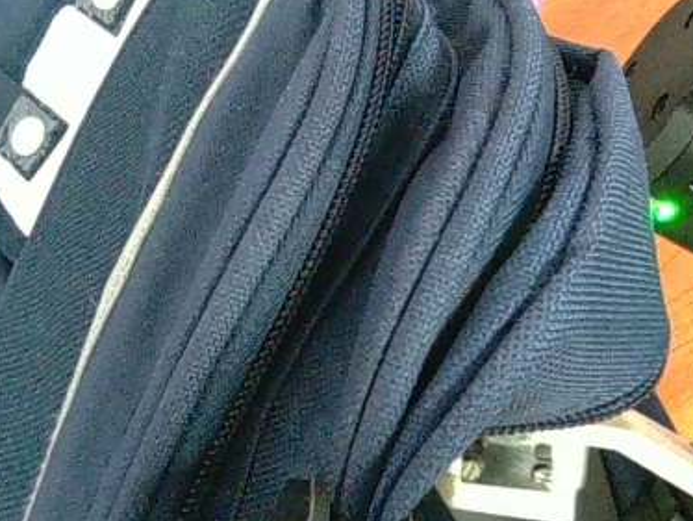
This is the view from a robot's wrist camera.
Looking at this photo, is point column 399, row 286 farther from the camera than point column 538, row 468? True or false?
False.
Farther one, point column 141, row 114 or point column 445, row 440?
point column 141, row 114
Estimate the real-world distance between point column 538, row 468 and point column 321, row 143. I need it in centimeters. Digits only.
11.0
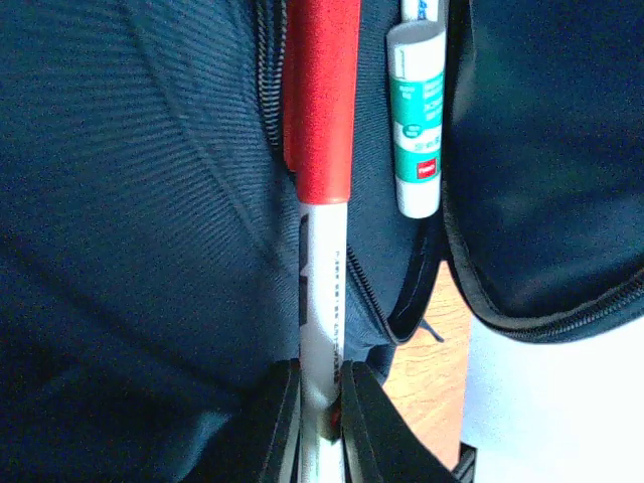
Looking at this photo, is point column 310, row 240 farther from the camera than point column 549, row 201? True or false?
False.
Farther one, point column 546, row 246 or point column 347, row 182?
point column 546, row 246
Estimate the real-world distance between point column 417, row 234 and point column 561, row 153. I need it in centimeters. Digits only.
8.6
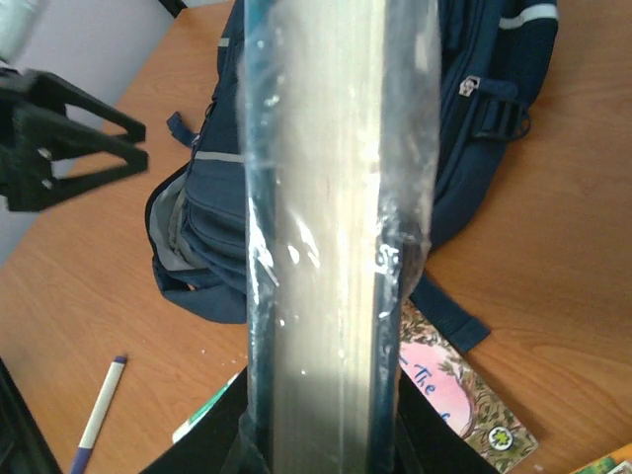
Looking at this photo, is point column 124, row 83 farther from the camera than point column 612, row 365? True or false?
True.
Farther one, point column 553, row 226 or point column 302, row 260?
point column 553, row 226
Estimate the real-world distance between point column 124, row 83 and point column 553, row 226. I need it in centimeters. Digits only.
84.9
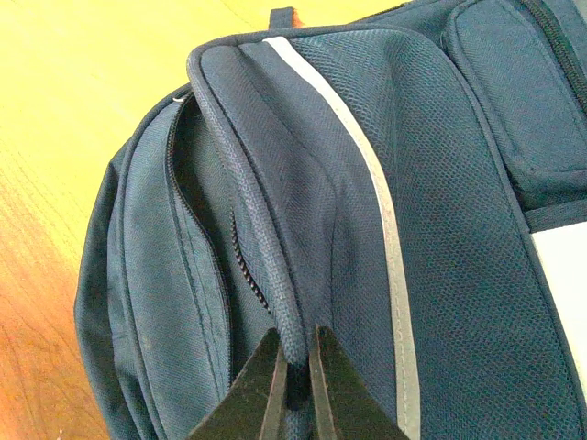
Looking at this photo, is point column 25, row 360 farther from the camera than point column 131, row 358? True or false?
True.
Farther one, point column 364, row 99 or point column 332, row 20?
point column 332, row 20
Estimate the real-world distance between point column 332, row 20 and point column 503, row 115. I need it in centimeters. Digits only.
24.9
